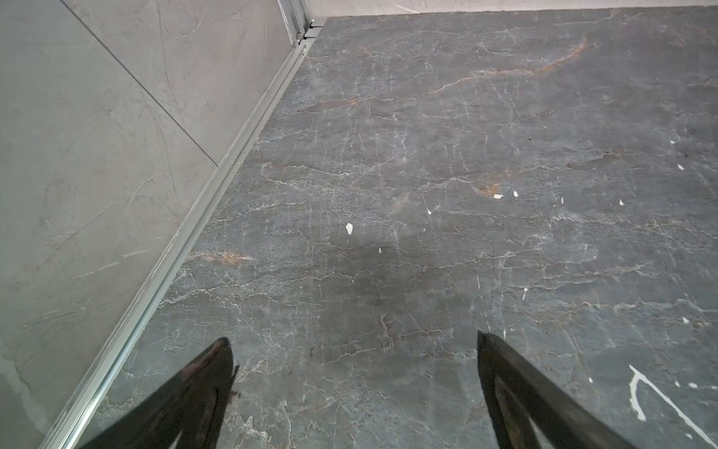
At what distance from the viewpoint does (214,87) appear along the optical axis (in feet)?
1.07

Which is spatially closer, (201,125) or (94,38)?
(94,38)

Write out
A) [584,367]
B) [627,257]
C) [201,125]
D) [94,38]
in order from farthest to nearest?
[201,125], [94,38], [627,257], [584,367]

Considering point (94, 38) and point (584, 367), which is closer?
point (584, 367)

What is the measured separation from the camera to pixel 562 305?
17.5 cm

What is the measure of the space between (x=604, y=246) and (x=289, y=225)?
0.25 m

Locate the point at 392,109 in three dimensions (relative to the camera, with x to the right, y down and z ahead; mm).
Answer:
(38, -122, 281)

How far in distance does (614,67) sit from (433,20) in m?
0.21

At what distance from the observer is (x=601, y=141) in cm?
22.0

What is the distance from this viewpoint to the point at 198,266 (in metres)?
0.24

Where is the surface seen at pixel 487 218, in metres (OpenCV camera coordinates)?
(0.106, -0.005, 0.209)

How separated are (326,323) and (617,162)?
0.27 metres

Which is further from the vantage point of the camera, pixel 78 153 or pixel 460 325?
pixel 78 153

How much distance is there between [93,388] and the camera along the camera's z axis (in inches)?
8.93

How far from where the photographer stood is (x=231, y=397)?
188mm

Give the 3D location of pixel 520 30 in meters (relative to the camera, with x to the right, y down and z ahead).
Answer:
(0.196, -0.221, 0.299)

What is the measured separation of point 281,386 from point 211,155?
11.66 inches

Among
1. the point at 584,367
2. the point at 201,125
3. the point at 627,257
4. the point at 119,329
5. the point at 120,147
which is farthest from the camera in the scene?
the point at 201,125

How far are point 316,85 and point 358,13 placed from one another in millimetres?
183

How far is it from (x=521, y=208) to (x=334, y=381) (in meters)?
0.19

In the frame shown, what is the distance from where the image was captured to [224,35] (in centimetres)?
32.5

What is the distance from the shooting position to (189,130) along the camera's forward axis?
1.016 feet

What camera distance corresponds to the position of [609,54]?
259 millimetres
